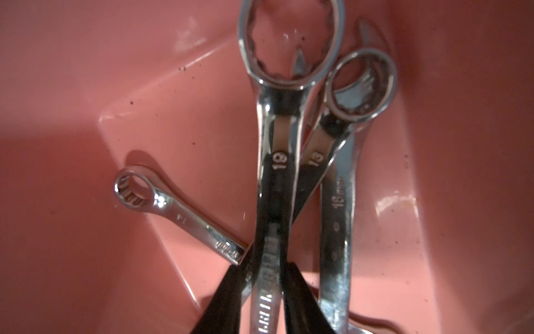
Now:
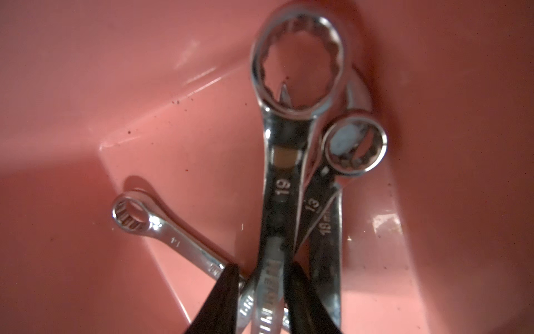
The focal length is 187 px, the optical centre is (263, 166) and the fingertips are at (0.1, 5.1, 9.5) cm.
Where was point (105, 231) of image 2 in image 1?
[107, 208]
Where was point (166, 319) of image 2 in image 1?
[172, 301]
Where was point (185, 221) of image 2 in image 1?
[191, 197]
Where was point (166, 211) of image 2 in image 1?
[171, 187]
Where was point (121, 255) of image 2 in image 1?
[125, 232]
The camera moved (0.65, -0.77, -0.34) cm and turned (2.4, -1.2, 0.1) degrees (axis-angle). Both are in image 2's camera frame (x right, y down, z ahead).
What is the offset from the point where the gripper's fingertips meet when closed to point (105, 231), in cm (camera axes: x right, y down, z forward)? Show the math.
Same point in image 1: (107, 208)
Lens distortion: small
With the camera's turn undone = (107, 208) rotated by (-2.4, 1.2, -0.1) degrees = (112, 216)
Shift in y = 216 - 231 = -15 px
Pixels from centre = 216 - 166 = 50 px
Depth = (focal length * move down - pixels from centre * move ahead) / shift = (187 * (-0.77) - 50 * (-0.34)) / (-15) = (-143.99 - (-17)) / (-15) = -126.99 / (-15) = 8.5 cm
Right of the camera ~ -7.1 cm
Down from the camera ~ 2.8 cm
From the fingertips = (right, down, depth) - fingertips = (-7.1, 2.8, 8.5) - (0.1, 5.1, 9.5) = (-7.2, -2.3, -1.0) cm
Between the fingers? no
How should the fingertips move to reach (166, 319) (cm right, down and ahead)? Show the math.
Same point in image 1: (172, 301)
Lens distortion: small, but non-square pixels can throw off triangulation
Estimated depth ~ 10.5 cm
Right of the camera ~ -5.4 cm
Down from the camera ~ 8.0 cm
From the fingertips = (right, down, depth) - fingertips = (-5.4, 8.0, 10.5) - (0.1, 5.1, 9.5) = (-5.5, 2.9, 1.0) cm
Between the fingers? no
